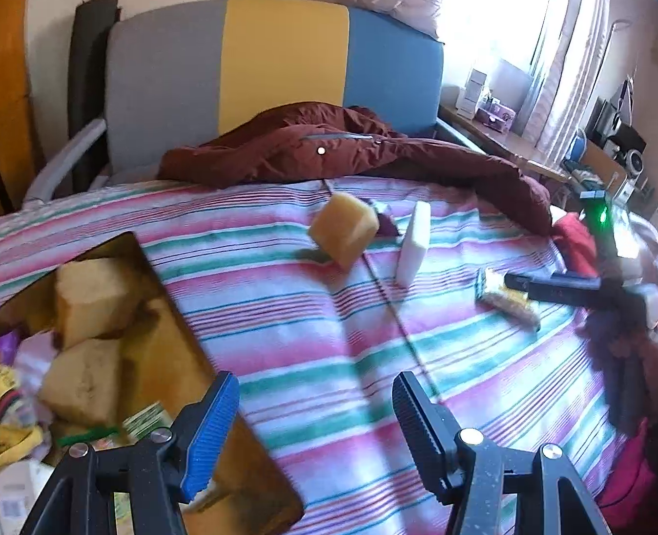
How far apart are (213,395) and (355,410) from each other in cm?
15.2

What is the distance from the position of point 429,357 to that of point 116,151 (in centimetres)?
100.8

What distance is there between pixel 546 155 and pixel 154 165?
1837mm

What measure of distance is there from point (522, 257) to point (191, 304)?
48.8 cm

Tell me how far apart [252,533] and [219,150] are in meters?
0.403

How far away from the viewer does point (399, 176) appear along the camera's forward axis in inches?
20.16

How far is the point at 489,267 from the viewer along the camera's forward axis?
0.384 meters

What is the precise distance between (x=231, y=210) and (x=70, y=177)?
3.121 ft

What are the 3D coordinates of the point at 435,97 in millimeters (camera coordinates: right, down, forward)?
(390, -625, 922)

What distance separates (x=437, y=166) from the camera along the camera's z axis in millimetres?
493

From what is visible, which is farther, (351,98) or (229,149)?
(351,98)

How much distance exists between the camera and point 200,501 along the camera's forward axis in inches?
5.63

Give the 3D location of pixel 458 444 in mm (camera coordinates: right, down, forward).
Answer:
(38, 50, 70)

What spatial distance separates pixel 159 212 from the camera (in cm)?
33.8

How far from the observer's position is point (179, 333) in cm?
23.1

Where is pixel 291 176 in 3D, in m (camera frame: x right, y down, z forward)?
(-0.051, -0.128, 0.405)

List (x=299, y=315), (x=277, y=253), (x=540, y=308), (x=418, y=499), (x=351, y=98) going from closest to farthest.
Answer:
1. (x=418, y=499)
2. (x=299, y=315)
3. (x=277, y=253)
4. (x=540, y=308)
5. (x=351, y=98)

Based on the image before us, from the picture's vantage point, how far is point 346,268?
1.037 ft

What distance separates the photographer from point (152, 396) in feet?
0.616

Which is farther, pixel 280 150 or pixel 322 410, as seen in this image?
pixel 280 150

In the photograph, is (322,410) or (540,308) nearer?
(322,410)

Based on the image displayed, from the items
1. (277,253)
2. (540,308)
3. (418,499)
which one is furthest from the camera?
(540,308)

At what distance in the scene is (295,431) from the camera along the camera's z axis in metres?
0.191
